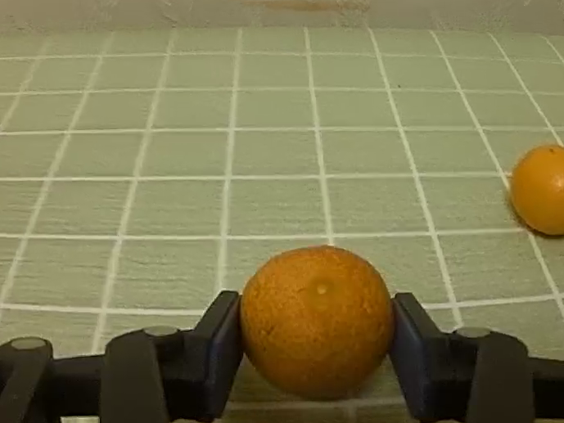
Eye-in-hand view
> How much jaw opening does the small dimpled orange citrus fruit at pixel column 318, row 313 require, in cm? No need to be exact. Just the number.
3
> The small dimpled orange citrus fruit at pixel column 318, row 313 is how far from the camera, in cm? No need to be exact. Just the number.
13
